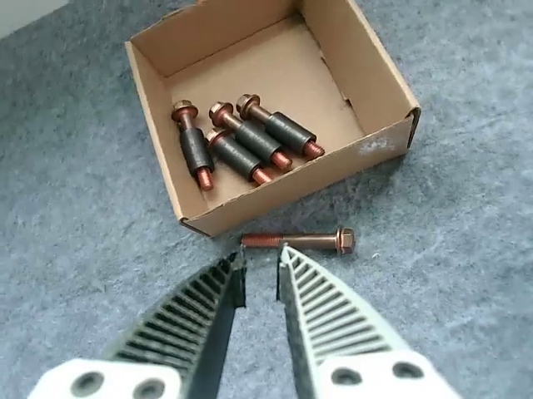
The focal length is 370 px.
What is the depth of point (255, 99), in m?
0.28
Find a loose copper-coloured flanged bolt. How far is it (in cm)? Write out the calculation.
Pixel: (296, 241)
Endpoints: (240, 241), (355, 241)
Size in the image = 355 - 240 = 115 px
Real size ≈ 7.8 cm
Distance from the camera = focal length * real size / size in the image = 370 * 7.8 / 115 = 25.1 cm
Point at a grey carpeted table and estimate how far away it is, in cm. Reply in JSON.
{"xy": [466, 249], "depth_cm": 22.7}
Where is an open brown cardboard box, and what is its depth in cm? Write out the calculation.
Pixel: (333, 170)
Endpoints: (152, 141), (380, 43)
Size in the image = sqrt((380 - 152)^2 + (141 - 43)^2) = 248 px
Real size ≈ 15.3 cm
Distance from the camera = focal length * real size / size in the image = 370 * 15.3 / 248 = 22.8 cm
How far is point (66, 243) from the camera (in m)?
0.30
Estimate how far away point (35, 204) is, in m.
0.32
